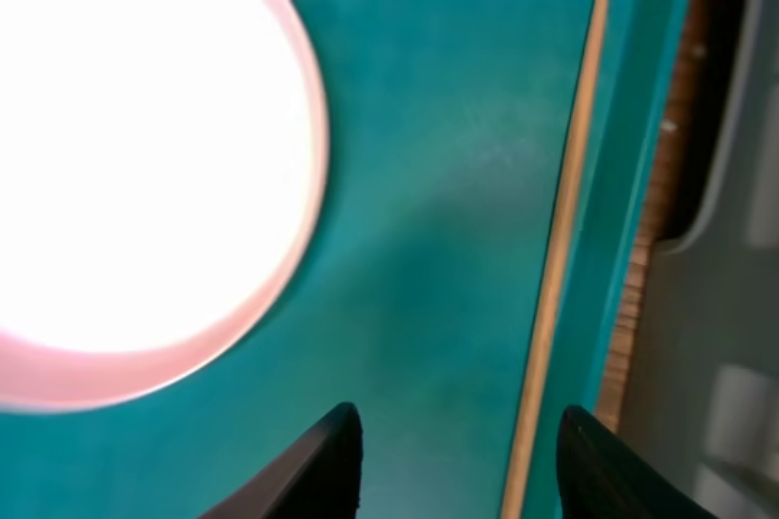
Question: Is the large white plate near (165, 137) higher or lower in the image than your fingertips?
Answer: higher

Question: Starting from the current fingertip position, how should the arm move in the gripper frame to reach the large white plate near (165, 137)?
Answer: left by 11.0 cm / up by 4.0 cm / forward by 10.5 cm

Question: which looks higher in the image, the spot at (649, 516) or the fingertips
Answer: the fingertips

